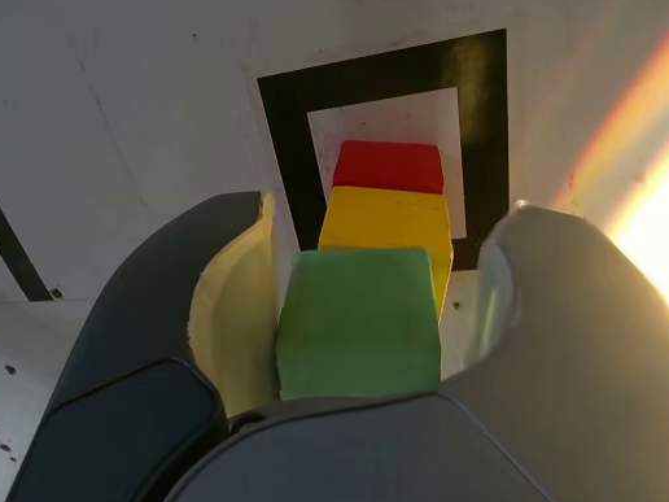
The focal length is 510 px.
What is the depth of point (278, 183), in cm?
24.1
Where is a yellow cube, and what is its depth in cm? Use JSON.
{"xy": [366, 218], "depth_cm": 17.0}
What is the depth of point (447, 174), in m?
0.219
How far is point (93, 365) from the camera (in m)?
0.075
